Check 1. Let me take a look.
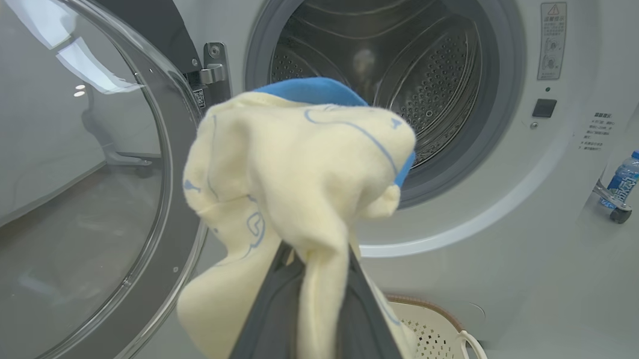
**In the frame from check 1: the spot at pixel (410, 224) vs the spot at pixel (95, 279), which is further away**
spot at pixel (410, 224)

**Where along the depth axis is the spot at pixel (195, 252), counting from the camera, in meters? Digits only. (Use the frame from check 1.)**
0.265

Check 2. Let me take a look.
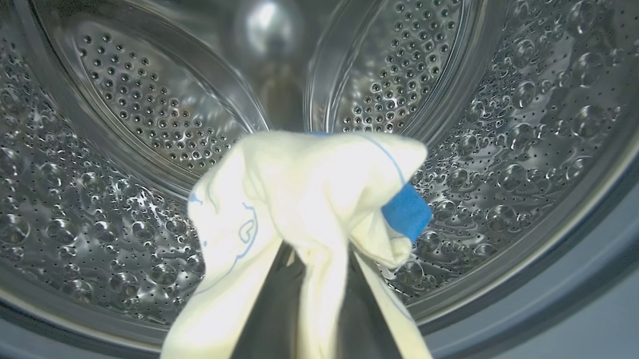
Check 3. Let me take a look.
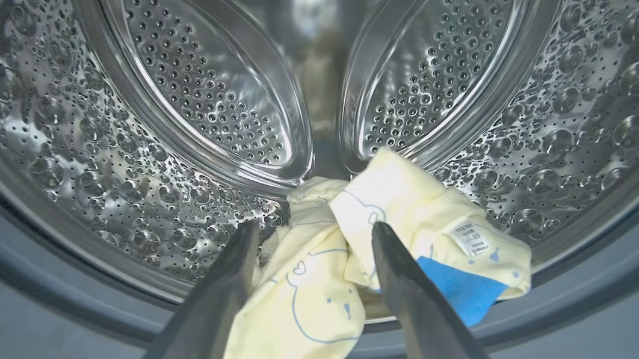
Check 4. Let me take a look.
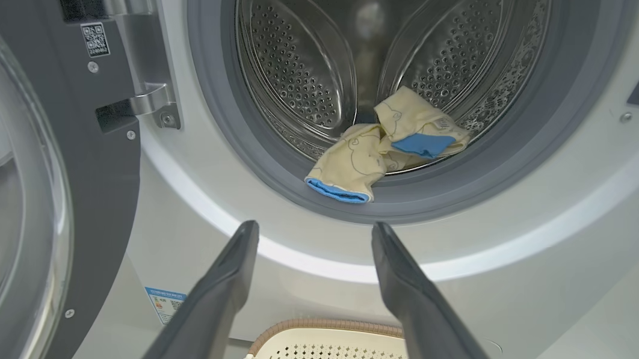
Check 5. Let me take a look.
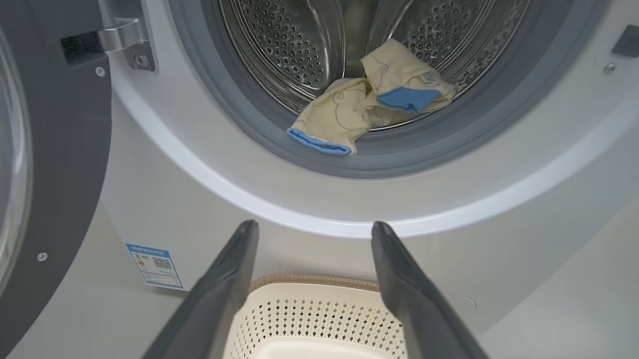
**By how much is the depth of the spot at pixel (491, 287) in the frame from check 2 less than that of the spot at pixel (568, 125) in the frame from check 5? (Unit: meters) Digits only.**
0.095

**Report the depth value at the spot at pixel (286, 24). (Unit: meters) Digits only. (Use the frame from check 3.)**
0.301

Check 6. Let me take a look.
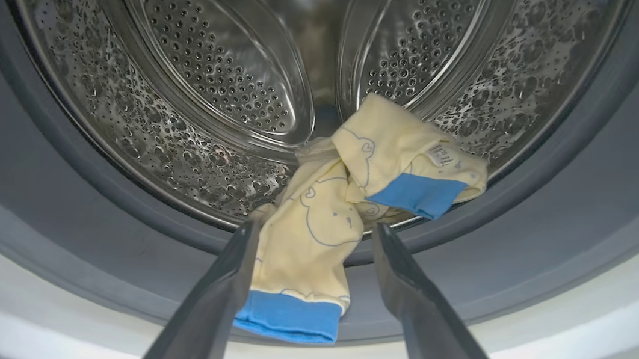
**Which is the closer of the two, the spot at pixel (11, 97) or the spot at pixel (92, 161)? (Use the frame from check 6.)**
spot at pixel (11, 97)

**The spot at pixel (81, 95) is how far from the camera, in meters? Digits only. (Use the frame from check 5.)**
0.202

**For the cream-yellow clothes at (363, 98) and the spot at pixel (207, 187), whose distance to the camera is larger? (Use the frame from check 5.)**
cream-yellow clothes at (363, 98)

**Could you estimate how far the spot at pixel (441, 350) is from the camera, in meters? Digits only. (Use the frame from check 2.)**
0.166

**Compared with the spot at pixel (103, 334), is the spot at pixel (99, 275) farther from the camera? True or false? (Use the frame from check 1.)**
True

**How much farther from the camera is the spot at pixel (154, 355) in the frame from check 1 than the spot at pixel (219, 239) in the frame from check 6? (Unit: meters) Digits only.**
0.304

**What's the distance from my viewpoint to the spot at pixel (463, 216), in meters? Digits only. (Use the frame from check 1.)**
0.434

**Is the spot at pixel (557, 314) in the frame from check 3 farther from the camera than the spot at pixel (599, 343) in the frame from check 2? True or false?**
True

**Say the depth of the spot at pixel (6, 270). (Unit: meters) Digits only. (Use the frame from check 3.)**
0.121

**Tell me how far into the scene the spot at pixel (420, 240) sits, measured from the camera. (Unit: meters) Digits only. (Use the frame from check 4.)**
0.328

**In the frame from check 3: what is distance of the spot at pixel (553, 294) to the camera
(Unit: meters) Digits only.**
0.150

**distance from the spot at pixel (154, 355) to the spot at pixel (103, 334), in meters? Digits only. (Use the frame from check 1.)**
0.369

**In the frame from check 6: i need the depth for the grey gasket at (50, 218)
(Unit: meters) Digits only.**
0.131

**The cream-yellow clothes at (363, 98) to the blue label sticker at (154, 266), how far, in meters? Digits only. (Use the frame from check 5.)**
0.371

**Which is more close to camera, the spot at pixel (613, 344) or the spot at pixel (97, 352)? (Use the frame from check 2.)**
spot at pixel (613, 344)

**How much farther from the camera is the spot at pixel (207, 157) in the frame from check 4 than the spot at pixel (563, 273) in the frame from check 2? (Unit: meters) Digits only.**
0.147

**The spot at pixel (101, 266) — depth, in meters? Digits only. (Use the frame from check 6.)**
0.143

